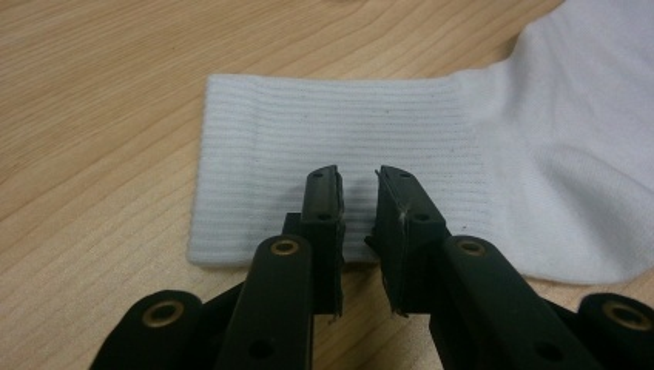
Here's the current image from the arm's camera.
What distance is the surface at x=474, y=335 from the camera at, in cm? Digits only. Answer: 5.4
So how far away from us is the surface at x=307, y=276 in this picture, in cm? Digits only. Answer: 6.2
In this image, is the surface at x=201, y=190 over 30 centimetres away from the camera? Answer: No
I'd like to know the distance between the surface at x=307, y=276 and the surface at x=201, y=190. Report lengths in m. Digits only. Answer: 0.070
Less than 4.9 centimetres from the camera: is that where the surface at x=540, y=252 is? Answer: No
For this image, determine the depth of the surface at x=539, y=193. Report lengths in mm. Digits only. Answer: 116
